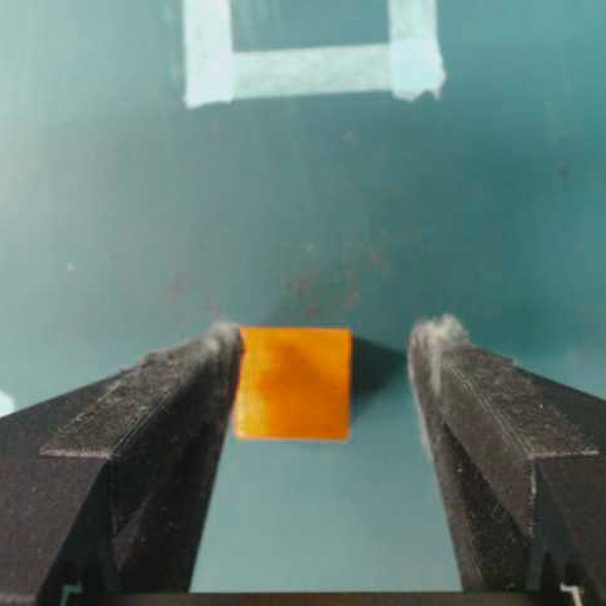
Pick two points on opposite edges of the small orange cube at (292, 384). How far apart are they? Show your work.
True size ≈ 2.4 cm
Edge pixels: (291, 439), (294, 328)
Size in pixels = √((294 - 291)² + (439 - 328)²) = 111 px
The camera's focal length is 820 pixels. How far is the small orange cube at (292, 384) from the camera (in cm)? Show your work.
Depth = focal length × true size / size in pixels = 820 × 2.4 / 111 = 17.7 cm
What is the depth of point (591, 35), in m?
0.208
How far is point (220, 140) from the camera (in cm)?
20.7
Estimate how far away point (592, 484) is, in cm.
8.3
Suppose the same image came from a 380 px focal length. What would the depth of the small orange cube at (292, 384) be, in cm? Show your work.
Depth = focal length × true size / size in pixels = 380 × 2.4 / 111 = 8.2 cm
